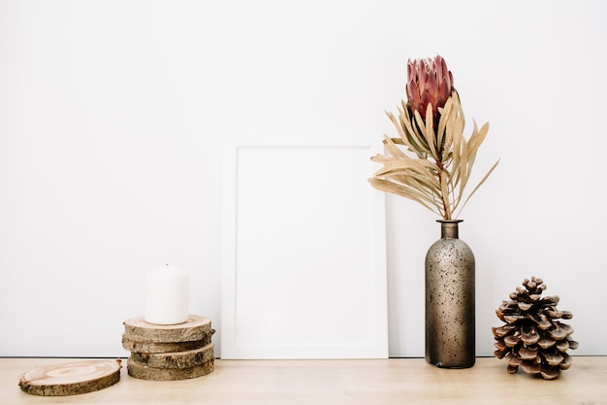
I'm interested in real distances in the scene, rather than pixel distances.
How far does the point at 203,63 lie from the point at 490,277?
2.38 feet

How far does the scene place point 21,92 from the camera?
1021 mm

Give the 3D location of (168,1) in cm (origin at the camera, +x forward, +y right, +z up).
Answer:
(103, -28, 41)

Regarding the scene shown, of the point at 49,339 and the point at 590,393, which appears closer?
the point at 590,393

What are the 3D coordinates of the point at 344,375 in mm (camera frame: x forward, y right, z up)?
(857, 70, -294)

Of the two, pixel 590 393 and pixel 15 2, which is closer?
pixel 590 393

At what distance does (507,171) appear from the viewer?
1.03 meters

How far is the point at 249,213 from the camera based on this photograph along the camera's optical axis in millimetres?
1001

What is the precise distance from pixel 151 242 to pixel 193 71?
0.36 m

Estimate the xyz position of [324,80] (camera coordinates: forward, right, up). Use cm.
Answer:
(103, 4, 25)

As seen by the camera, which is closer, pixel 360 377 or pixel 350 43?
pixel 360 377

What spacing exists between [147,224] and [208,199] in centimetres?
13

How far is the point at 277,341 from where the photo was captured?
0.98 metres

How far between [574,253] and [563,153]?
0.20 meters

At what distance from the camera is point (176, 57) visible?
1030mm

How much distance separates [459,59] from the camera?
1.04m

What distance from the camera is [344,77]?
1.03m

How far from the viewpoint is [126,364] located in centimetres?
92

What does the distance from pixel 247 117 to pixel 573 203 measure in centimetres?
69

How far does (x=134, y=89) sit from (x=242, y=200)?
1.05ft

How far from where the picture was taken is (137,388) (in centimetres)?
79
